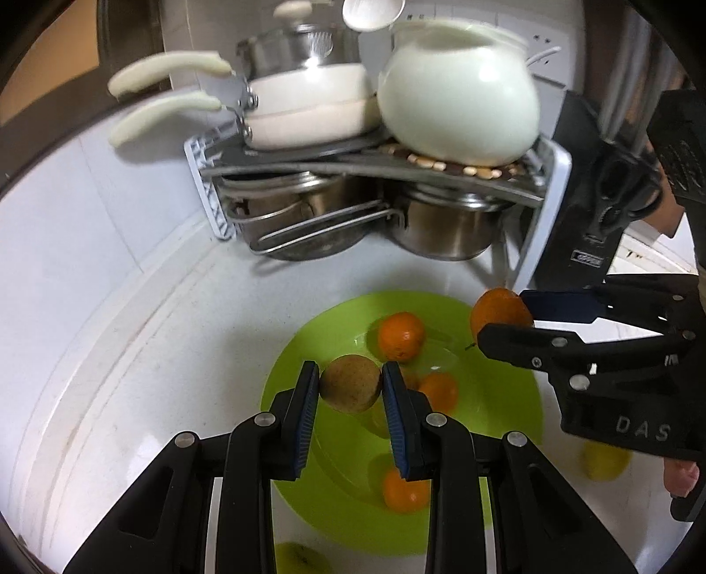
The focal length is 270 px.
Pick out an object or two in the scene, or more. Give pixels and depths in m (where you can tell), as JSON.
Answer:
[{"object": "green plate", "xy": [508, 398], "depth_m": 0.179}, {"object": "brown fruit", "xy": [351, 383], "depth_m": 0.110}, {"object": "yellow fruit", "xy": [605, 459]}, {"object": "white tabletop", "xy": [133, 375], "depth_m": 0.224}, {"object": "white pot", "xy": [459, 102], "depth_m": 0.144}, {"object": "rack", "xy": [543, 212], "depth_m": 0.171}]

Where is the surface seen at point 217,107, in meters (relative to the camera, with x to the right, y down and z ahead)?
(-0.139, -0.202, 0.208)

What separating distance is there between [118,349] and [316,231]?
279mm

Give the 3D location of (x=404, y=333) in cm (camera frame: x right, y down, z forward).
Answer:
(4.1, 2.5, 20.0)

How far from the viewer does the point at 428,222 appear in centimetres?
27.7

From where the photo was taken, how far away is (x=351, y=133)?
0.237 metres

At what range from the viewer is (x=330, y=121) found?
0.222m

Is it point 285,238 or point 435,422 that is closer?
point 435,422

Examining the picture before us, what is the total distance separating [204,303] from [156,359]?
0.297 feet

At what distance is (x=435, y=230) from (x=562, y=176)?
0.506 ft

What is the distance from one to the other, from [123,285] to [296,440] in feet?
1.040

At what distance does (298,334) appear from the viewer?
0.746 ft

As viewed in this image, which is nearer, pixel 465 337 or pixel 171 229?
pixel 465 337

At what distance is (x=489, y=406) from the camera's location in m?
0.182

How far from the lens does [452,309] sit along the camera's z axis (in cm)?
23.5

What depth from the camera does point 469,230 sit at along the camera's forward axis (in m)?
0.273

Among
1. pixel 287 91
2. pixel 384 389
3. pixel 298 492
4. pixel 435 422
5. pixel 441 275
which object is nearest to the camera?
pixel 435 422

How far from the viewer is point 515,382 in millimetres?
184
